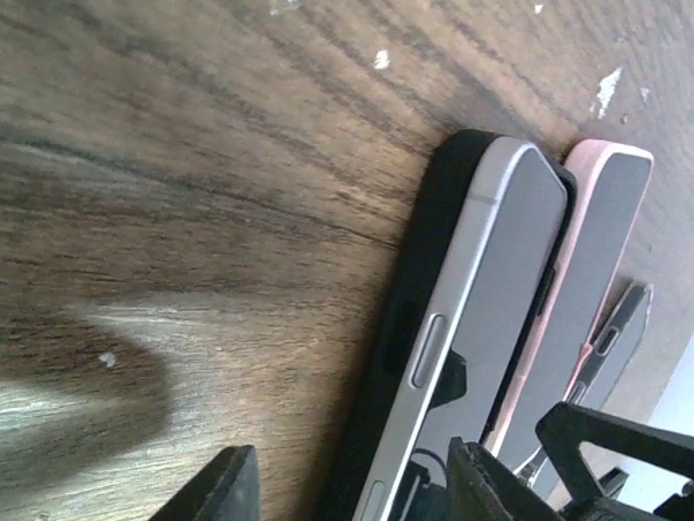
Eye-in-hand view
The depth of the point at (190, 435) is 4.0 inches.
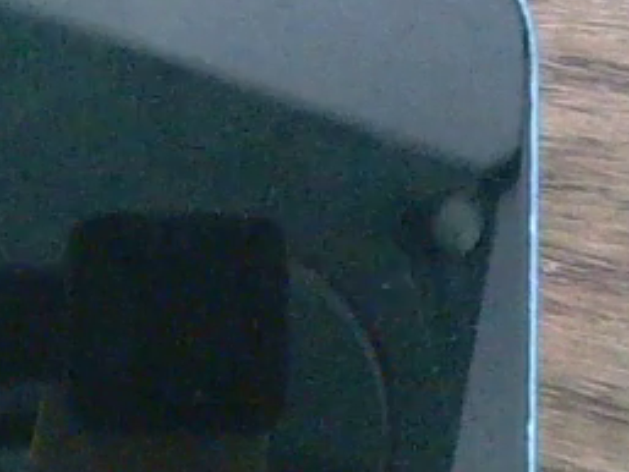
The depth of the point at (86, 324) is 3.5 inches.
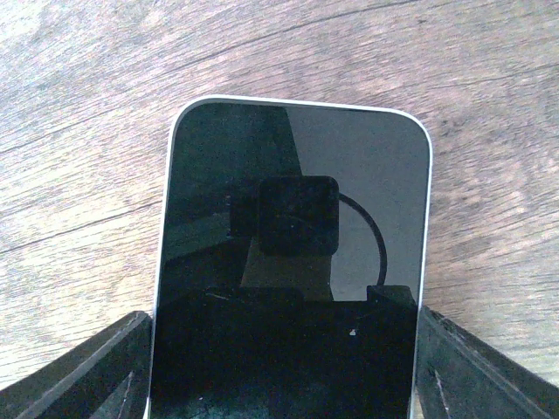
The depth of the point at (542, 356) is 3.6 inches.
